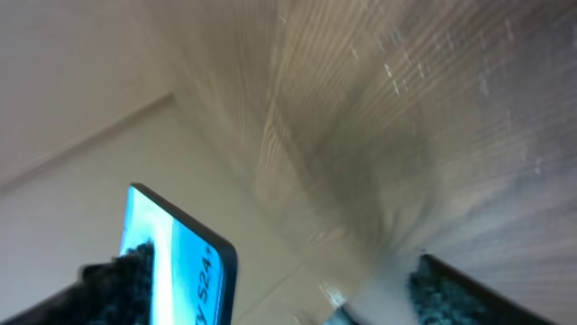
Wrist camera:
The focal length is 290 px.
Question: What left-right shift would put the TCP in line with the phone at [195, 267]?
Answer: left 4.0 cm

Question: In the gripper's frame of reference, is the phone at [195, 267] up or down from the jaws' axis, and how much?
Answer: down 2.5 cm

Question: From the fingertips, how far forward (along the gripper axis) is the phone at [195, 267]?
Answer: approx. 2.6 cm

